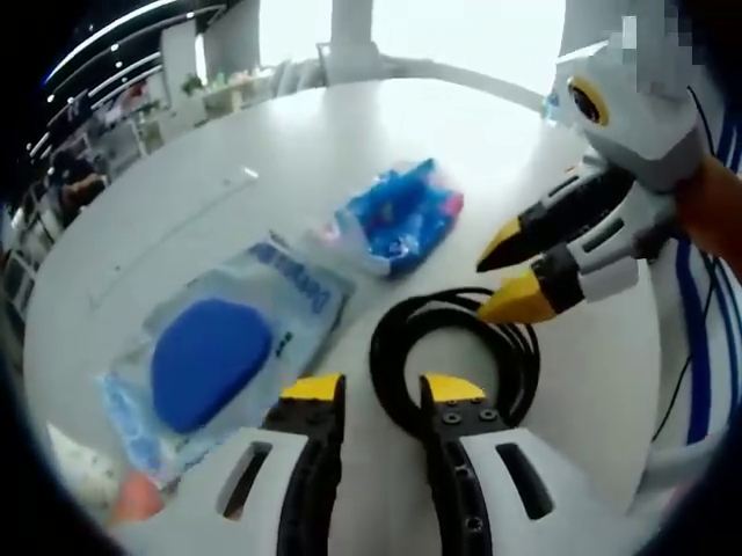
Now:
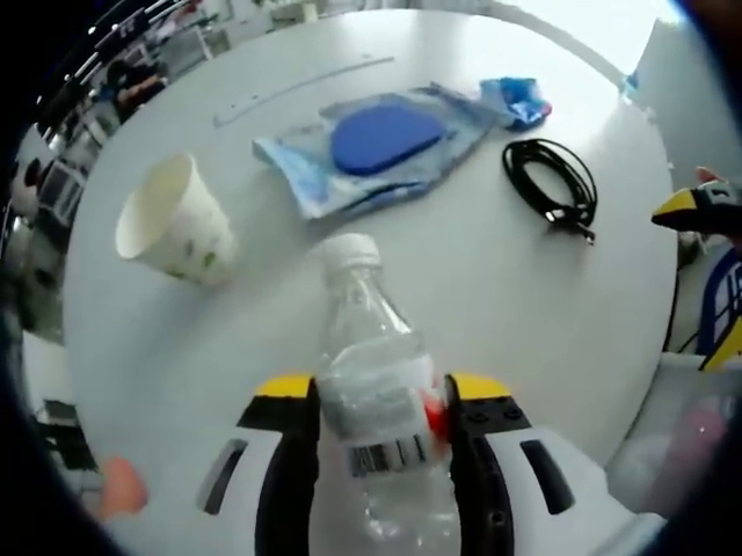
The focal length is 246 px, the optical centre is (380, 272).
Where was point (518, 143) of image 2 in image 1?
[397, 311]
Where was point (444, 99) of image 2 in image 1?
[280, 265]
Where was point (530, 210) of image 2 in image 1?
[412, 443]
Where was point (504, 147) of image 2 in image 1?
[374, 331]
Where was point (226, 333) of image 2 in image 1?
out of view
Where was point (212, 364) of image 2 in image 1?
out of view
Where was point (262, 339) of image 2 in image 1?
out of view
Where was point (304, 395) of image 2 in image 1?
on the gripper
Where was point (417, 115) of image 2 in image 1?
[238, 314]
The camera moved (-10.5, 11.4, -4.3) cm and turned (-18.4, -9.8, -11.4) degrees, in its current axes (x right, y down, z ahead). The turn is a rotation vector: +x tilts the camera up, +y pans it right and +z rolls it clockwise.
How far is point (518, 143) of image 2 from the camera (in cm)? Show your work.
Same point in image 1: (397, 311)
Lens distortion: too large to triangulate
Depth ≈ 20.2 cm
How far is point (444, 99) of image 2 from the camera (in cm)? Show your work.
Same point in image 1: (280, 265)
Lens distortion: too large to triangulate
Depth ≈ 20.9 cm
